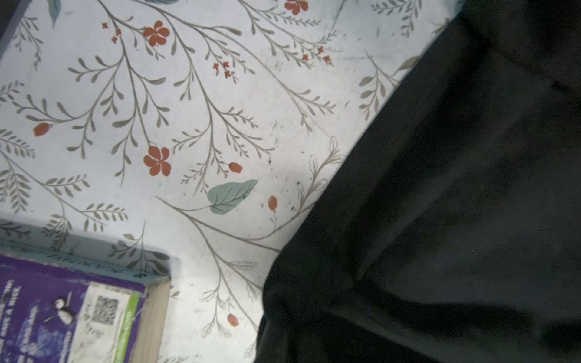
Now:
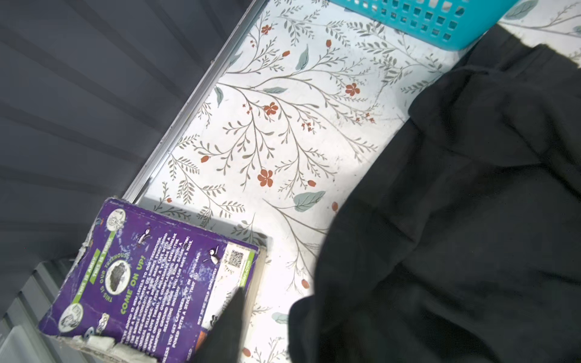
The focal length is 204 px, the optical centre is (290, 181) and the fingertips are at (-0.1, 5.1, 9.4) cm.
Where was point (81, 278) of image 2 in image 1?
out of view
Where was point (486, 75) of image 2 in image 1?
out of view
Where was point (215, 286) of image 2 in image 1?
[72, 360]
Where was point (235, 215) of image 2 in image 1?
[112, 227]
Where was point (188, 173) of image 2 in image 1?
[13, 156]
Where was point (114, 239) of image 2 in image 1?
out of view
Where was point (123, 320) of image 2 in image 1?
out of view
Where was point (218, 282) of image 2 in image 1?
[77, 355]
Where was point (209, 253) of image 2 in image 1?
[54, 306]
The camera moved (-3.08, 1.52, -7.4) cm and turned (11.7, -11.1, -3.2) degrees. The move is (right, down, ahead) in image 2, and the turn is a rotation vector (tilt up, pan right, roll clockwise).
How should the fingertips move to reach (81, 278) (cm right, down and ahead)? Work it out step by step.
Same point in image 1: out of view, so can't triangulate
Depth ≈ 20.8 cm
Right of the camera ≈ -21.4 cm
Down from the camera ≈ 9.3 cm
Offset = (right, down, depth) − fingertips = (-21.4, 9.3, 20.8) − (-0.1, 5.1, 9.4) = (-21.3, 4.2, 11.4) cm
Between the fingers? no
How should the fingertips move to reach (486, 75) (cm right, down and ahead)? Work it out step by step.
Same point in image 1: out of view, so can't triangulate
Depth ≈ 16.1 cm
Right of the camera ≈ 15.5 cm
Down from the camera ≈ -7.9 cm
Offset = (right, down, depth) − fingertips = (15.5, -7.9, 16.1) − (-0.1, 5.1, 9.4) = (15.6, -13.0, 6.7) cm
Between the fingers? no
